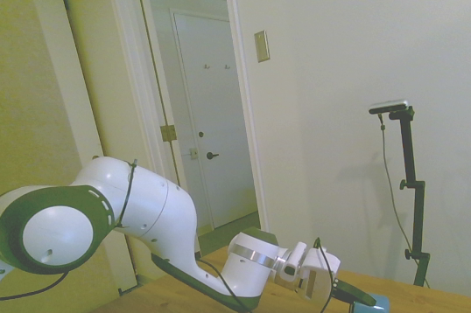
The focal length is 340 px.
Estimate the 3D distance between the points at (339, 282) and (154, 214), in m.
0.422
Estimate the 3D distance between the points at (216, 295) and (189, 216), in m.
0.175
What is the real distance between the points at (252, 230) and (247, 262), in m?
0.070
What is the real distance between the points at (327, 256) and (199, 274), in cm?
26.4
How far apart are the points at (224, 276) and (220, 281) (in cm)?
3.6
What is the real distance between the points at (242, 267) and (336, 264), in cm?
19.3
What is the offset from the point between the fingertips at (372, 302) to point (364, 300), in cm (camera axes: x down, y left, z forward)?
-0.9, 2.0, -1.1
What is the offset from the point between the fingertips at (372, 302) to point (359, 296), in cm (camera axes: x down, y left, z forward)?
-1.6, 3.1, -0.9
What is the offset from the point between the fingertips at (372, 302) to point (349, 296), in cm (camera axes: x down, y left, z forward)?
-1.3, 5.0, 0.1
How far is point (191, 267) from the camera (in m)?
0.611
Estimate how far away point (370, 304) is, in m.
0.745
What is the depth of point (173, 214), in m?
0.556
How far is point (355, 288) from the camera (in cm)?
75.9
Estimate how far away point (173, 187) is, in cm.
57.2
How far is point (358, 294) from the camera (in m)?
0.753
